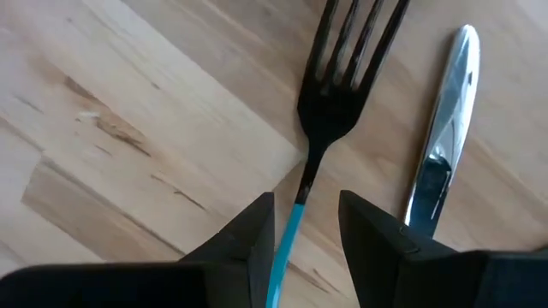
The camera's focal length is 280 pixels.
If this photo were flipped left to right, would the knife seen at <451, 115> appear to the right or left of the teal handle seen at <297, 212>?
=> left
Suppose the knife seen at <451, 115> gets packed so it sits right over the teal handle seen at <297, 212>. In the photo, does the knife seen at <451, 115> move right or left?
=> left
